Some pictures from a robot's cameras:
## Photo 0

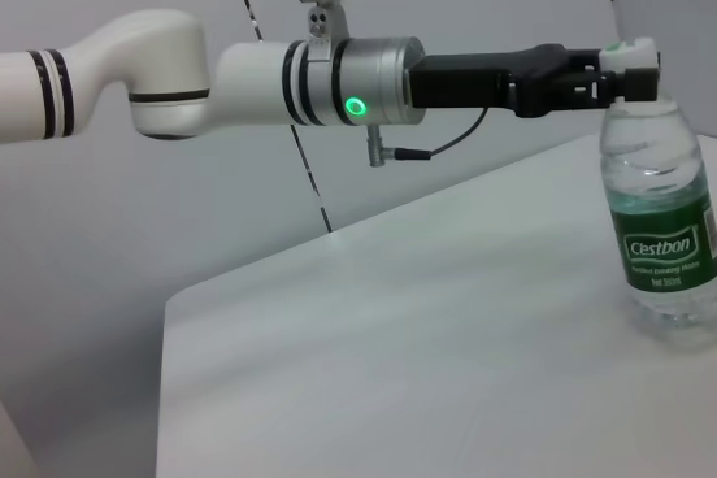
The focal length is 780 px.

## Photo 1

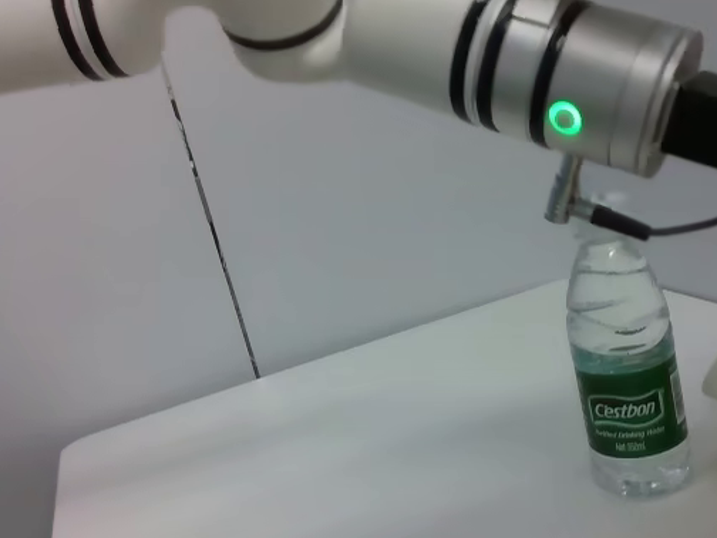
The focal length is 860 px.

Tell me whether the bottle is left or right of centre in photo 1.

right

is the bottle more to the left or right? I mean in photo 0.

right

